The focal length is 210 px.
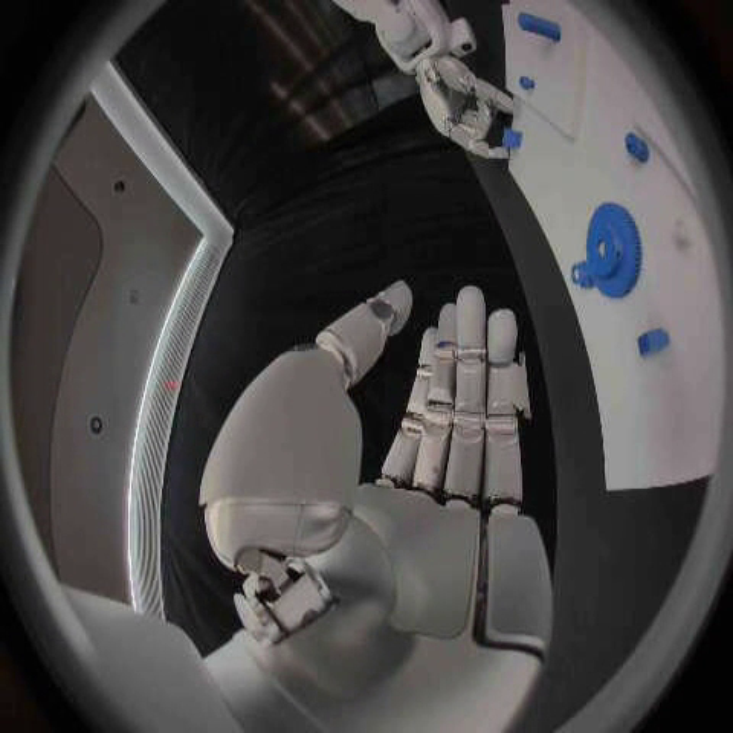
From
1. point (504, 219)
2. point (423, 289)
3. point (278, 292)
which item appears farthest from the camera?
point (278, 292)

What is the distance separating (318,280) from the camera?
2.712 feet

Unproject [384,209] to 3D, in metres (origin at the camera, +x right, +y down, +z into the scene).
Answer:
(0.061, -0.566, 0.840)

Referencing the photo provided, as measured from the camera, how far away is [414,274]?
2.208ft

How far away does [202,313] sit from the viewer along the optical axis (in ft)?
3.75

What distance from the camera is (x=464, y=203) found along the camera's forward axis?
705mm

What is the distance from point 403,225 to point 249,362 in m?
0.80

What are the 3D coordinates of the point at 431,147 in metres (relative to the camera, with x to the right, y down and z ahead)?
(0.355, -1.026, 0.929)

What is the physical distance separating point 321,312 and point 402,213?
1.593ft

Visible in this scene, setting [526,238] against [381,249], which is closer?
[526,238]

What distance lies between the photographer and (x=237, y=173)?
102.2 centimetres

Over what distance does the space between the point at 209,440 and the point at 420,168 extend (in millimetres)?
1471

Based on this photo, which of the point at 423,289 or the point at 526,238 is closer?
the point at 526,238

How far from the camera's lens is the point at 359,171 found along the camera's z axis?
1.03 meters

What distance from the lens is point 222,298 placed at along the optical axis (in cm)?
109.9

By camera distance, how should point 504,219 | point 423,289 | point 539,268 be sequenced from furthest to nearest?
point 423,289, point 504,219, point 539,268

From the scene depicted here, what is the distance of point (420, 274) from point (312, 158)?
1.00 meters

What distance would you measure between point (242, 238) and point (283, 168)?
21.36 inches

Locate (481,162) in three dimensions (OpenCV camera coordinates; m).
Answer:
(0.283, -0.416, 0.388)

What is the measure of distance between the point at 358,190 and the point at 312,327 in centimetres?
69.2

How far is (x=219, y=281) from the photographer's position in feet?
3.95

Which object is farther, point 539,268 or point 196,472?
point 196,472

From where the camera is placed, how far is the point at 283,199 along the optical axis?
1206 mm
